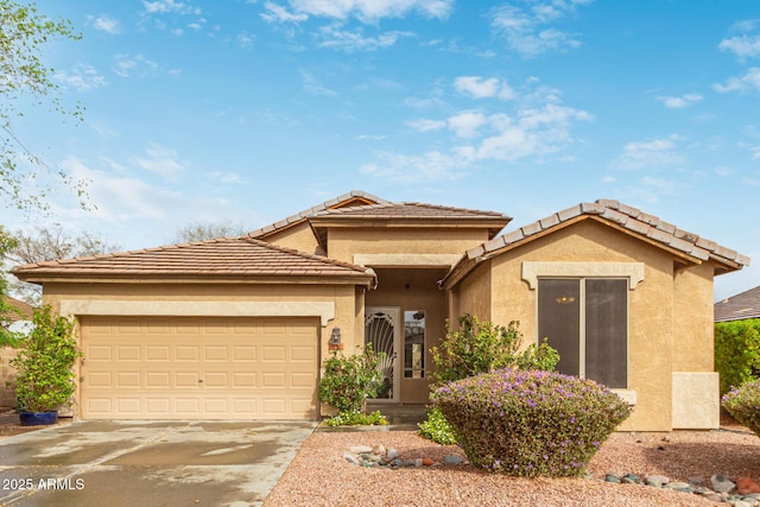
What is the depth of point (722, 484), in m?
7.070
